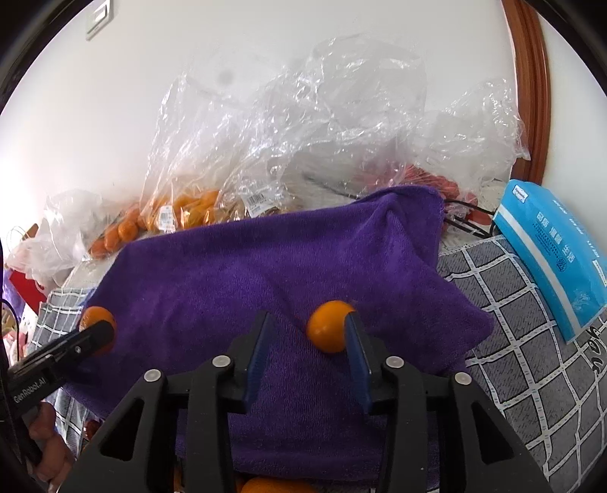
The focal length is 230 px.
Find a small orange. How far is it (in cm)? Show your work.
Position in the image: (325, 332)
Edge pixels: (321, 351), (335, 300)
Span in the image = sqrt((335 - 321)**2 + (351 - 300)**2) = 53 px
Actual span ~ 3.3 cm
Distance = focal length * actual span / span in the image = 230 * 3.3 / 53 = 14.3 cm
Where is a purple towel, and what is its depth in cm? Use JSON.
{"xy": [180, 295], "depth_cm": 20.7}
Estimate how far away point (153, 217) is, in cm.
32.2
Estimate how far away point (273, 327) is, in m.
0.11
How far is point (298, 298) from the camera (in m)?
0.18
